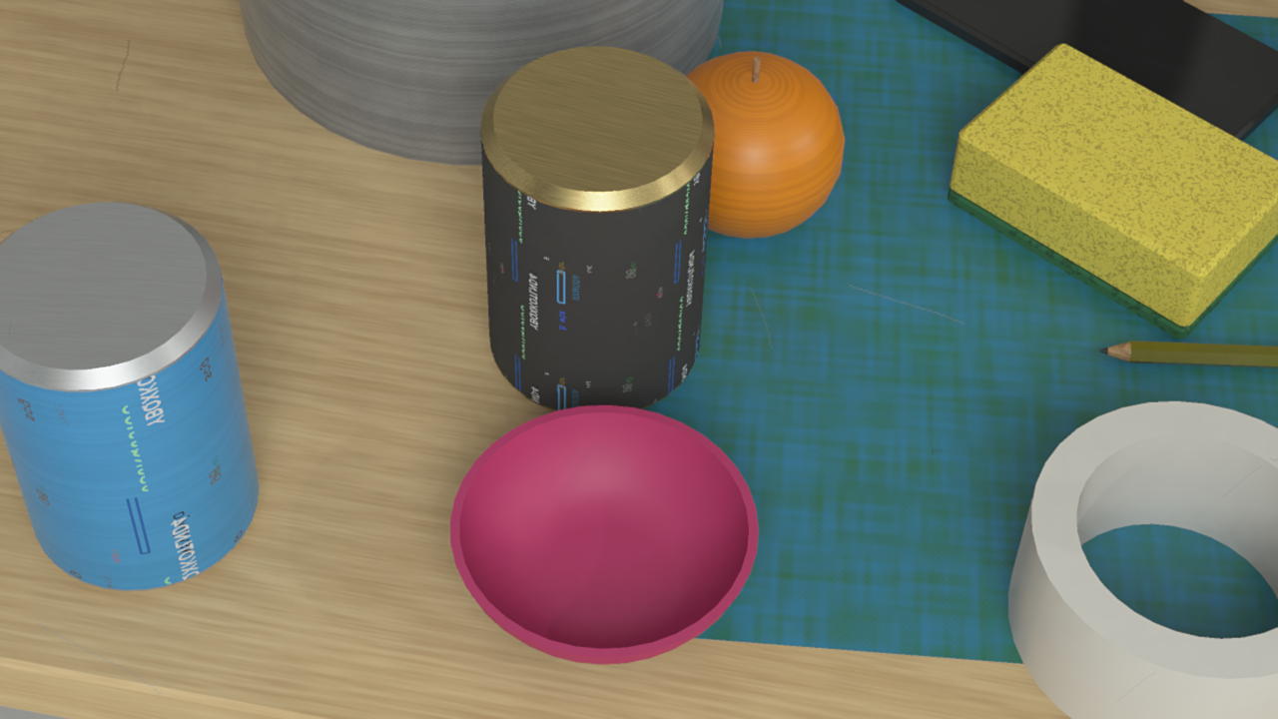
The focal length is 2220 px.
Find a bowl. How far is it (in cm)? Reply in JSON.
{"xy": [604, 533], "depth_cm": 72.8}
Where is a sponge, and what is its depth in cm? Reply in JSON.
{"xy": [1118, 189], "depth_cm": 78.9}
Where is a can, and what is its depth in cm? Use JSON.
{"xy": [596, 227], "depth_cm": 68.6}
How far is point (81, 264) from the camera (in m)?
0.656
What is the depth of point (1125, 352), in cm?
78.0
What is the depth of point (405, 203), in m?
0.827
